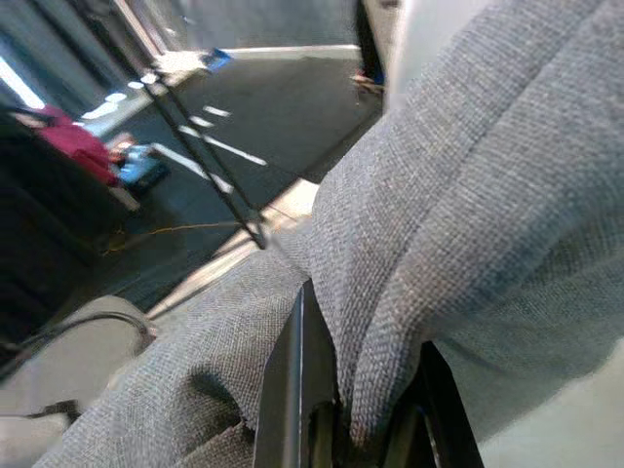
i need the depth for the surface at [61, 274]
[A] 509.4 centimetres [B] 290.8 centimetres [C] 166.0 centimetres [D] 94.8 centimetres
D
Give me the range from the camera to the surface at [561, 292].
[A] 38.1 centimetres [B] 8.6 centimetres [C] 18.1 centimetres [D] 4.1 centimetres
B
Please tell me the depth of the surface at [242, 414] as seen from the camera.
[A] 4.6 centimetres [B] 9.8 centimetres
B
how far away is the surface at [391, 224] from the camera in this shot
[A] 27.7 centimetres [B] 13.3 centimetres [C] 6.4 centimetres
C
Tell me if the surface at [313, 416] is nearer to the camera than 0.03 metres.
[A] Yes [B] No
B
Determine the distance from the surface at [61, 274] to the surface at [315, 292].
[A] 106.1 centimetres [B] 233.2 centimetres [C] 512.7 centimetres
A
